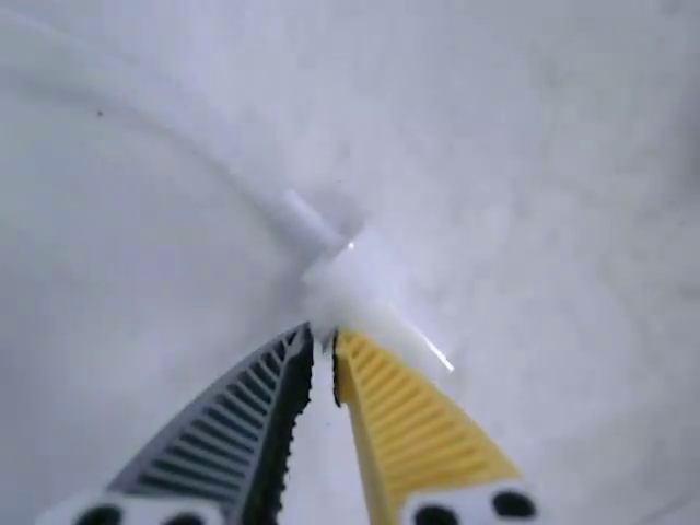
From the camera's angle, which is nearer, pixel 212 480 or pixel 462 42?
pixel 212 480

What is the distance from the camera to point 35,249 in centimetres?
14.3

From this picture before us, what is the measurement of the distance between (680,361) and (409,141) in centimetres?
9.7

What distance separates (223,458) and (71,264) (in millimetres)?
90

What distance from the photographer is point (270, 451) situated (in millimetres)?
89

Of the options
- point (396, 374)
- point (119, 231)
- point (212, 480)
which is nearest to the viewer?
point (212, 480)

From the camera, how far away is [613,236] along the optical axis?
0.132 m

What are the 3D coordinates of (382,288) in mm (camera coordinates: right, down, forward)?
(8, 6, 132)

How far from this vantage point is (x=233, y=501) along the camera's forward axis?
2.99 inches

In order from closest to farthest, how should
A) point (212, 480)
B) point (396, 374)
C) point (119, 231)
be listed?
point (212, 480)
point (396, 374)
point (119, 231)

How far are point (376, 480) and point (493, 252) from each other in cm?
7.3

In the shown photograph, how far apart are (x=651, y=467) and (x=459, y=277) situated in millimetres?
80

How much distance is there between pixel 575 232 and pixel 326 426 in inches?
3.56

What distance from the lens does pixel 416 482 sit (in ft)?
0.271

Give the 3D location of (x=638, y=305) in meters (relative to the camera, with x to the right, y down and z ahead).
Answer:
(0.078, 0.011, 0.135)

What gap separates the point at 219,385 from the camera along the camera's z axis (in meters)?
0.103

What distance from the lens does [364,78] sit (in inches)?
5.06

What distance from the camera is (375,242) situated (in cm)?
13.6

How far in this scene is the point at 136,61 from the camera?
132 mm

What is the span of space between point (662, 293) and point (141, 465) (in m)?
0.132

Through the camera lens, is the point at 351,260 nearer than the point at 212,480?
No

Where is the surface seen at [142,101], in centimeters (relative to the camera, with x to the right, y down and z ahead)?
(-5.6, -4.4, 13.3)

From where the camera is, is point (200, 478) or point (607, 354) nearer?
point (200, 478)
